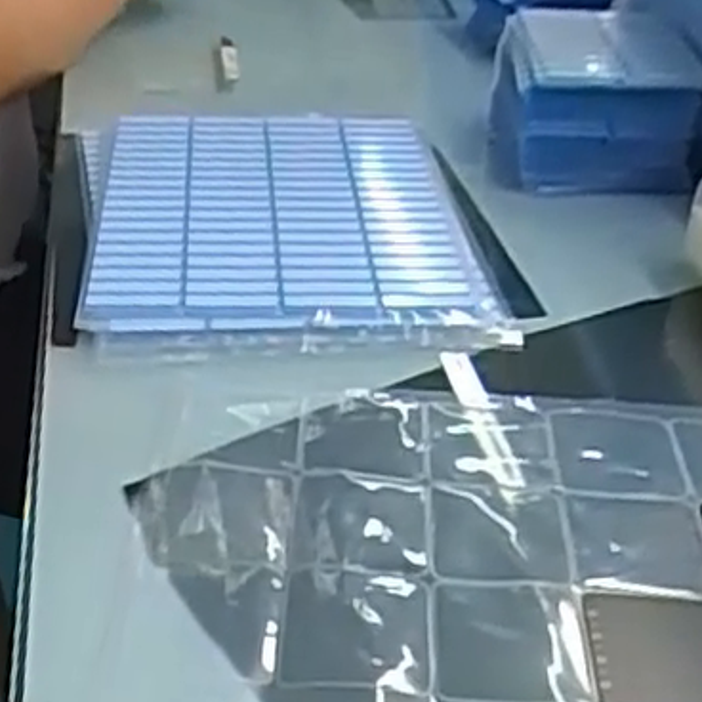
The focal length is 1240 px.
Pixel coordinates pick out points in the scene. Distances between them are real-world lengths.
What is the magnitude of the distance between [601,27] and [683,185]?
126 mm

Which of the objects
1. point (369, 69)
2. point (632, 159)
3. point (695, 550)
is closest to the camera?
point (695, 550)

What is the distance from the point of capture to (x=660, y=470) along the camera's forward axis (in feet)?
1.691

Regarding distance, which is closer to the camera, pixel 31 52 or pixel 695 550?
pixel 695 550

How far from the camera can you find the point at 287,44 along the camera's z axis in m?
1.147

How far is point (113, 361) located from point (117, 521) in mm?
119

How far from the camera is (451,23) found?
105.9cm

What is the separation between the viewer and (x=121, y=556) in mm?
452

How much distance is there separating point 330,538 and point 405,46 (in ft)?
2.321

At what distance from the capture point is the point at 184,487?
486 mm

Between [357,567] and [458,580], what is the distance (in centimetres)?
3.7

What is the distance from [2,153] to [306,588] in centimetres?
62.1

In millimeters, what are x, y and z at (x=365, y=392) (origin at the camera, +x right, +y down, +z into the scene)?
(6, 19, 553)

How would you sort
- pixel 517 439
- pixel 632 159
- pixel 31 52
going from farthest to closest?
pixel 31 52 > pixel 632 159 > pixel 517 439

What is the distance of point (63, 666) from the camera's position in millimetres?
409

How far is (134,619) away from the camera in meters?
0.428

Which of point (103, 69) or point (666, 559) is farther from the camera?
point (103, 69)

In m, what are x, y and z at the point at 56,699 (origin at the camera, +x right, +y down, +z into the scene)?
(-0.097, 0.115, 0.398)

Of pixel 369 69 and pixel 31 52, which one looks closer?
pixel 31 52

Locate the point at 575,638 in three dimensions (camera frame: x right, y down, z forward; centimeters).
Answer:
(7.6, 9.8, 42.6)

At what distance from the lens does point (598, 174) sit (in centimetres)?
74.3

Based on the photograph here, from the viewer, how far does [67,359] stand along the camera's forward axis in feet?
1.853

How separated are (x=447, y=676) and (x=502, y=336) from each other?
22.7 cm
